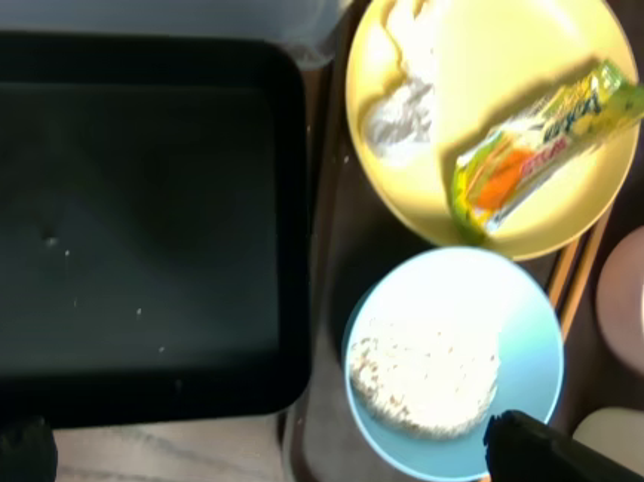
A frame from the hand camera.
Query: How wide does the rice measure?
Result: approx. 8.9 cm
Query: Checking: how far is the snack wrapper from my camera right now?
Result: approx. 28.9 cm
